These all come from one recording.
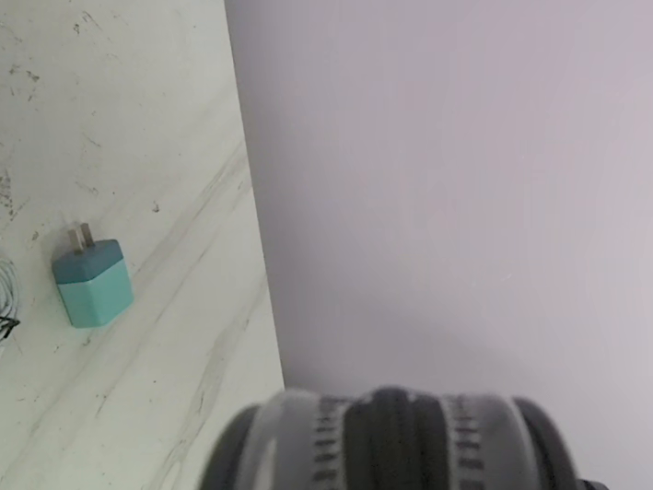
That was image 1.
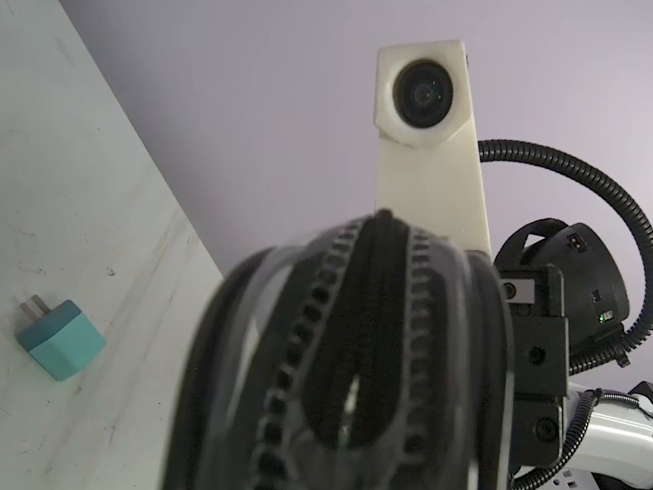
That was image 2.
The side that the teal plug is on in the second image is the left.
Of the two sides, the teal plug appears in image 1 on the left.
